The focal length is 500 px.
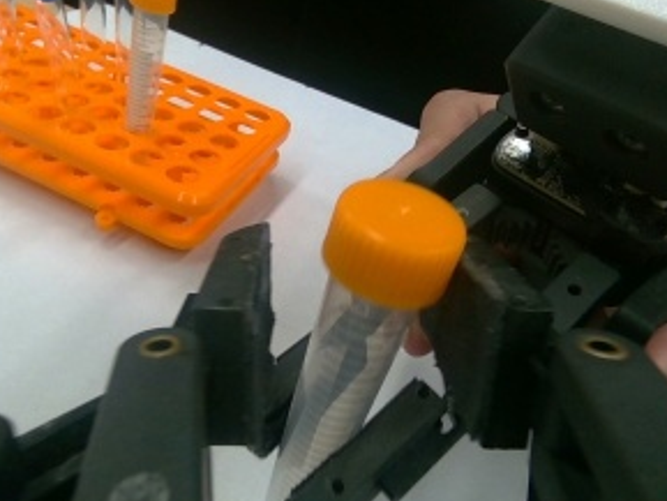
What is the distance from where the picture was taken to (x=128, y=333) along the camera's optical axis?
0.24m

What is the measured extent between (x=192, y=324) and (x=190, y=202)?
18.8 centimetres

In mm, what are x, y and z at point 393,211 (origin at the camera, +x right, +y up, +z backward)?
(10, 6, -83)

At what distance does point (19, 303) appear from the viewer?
23.2 centimetres

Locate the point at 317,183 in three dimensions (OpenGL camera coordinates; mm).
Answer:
(-13, 50, -375)

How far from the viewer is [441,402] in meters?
0.11

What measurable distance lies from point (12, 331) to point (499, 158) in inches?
8.61

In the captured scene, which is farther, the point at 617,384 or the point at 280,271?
the point at 280,271

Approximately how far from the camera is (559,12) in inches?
4.20

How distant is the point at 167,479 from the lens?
0.159 feet

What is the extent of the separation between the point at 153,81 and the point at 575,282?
0.741 feet

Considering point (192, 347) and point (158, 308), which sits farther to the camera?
point (158, 308)

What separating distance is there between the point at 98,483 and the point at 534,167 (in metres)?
0.12

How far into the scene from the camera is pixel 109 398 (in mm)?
59

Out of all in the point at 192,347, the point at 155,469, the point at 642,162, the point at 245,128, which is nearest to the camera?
the point at 155,469

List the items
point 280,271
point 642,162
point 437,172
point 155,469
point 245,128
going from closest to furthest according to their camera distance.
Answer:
point 155,469, point 642,162, point 437,172, point 280,271, point 245,128

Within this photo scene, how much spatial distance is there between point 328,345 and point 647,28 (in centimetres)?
7.5

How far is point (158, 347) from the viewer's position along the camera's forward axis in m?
0.07

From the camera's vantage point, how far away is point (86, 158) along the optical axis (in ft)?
0.84

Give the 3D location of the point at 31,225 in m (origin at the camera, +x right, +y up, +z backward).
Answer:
(-0.171, 0.014, -0.270)

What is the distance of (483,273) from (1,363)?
21.5 cm

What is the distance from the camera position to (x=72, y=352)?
0.22 meters

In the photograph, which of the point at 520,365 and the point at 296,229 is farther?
the point at 296,229
